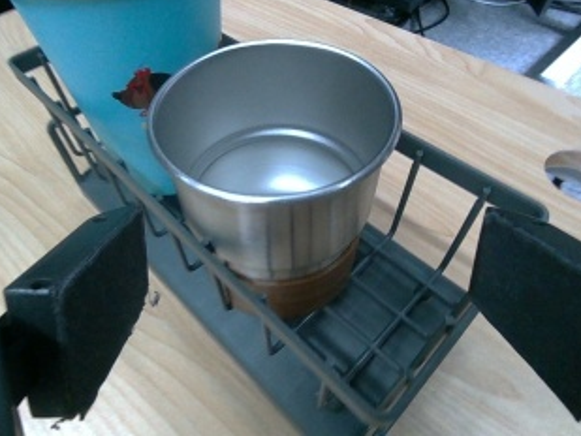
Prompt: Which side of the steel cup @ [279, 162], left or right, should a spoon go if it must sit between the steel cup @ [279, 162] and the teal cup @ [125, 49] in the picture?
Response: left

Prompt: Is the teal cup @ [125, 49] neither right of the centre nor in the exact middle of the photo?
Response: yes

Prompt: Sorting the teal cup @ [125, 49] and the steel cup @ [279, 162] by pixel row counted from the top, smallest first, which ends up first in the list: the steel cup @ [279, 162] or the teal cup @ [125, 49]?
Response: the teal cup

